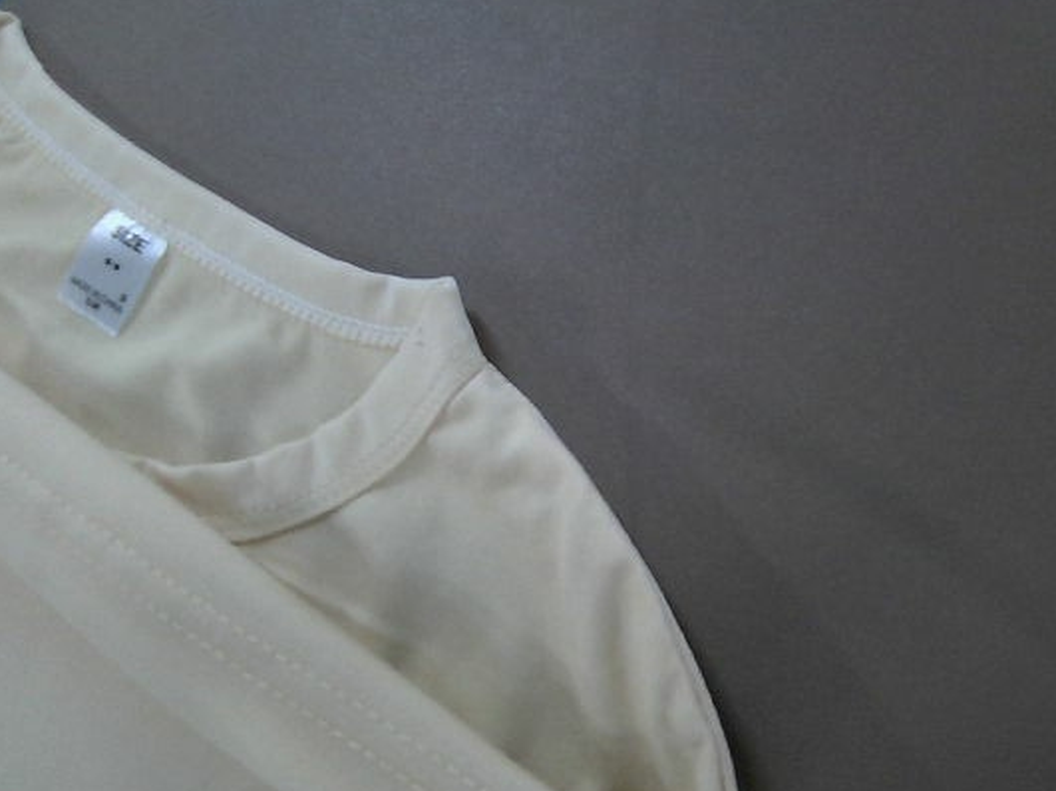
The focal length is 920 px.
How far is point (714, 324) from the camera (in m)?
0.191
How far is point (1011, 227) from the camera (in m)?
0.183
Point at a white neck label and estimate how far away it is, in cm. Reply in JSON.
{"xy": [104, 285], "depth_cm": 21.9}
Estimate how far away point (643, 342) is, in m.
0.193
